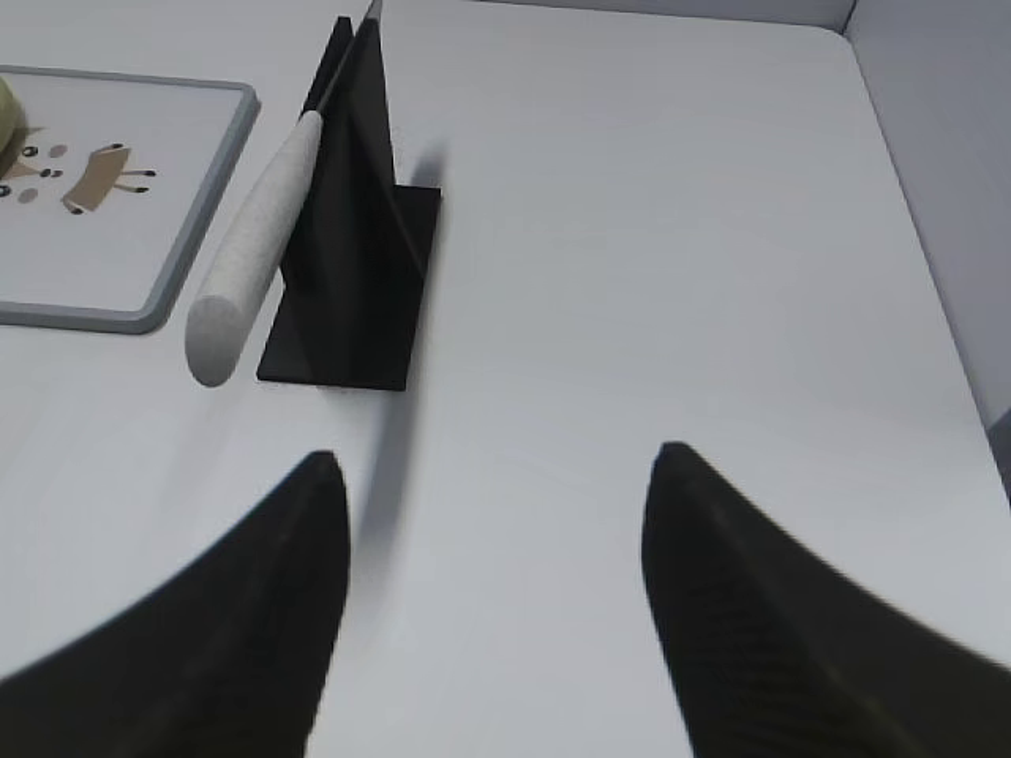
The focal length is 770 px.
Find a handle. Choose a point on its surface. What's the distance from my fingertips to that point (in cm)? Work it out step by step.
Where the fingertips would meet: at (501, 511), depth: about 12.1 cm
Handle: at (226, 307), depth: about 25.3 cm
Forward = object depth - fingertip depth = 25.3 - 12.1 = 13.2 cm
Right of the fingertips: about -9.1 cm
Down from the fingertips: about -3.9 cm
Straight-line distance = sqrt(forward^2 + right^2 + down^2) = sqrt(13.2^2 + (-9.1)^2 + (-3.9)^2) = 16.5 cm
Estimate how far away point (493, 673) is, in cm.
33.0
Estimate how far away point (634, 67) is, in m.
0.599
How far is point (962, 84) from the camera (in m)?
0.468
